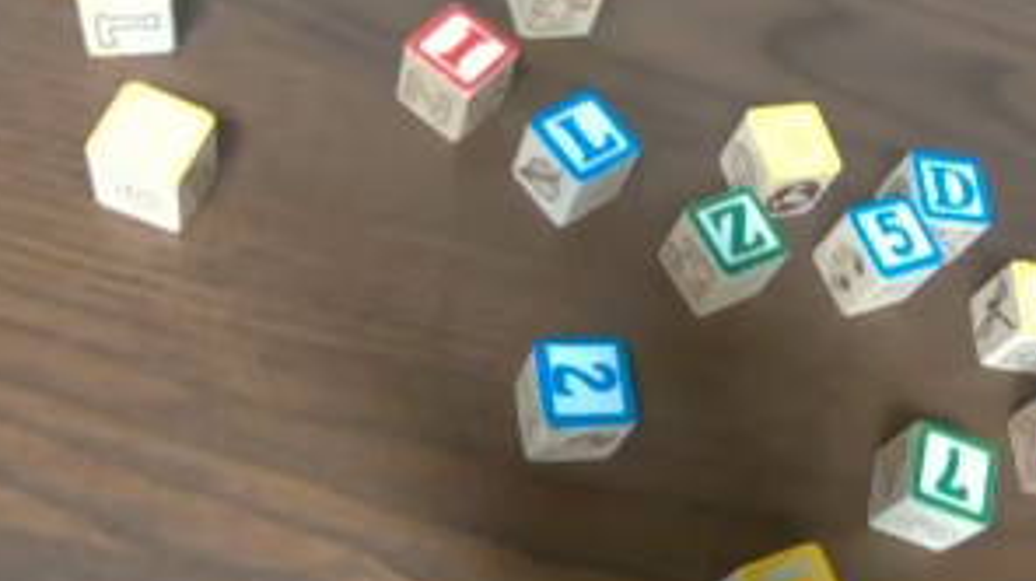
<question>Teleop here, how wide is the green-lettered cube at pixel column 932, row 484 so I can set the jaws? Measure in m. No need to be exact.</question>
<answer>approximately 0.04 meters</answer>
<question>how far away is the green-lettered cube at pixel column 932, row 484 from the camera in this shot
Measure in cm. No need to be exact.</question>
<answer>approximately 37 centimeters</answer>
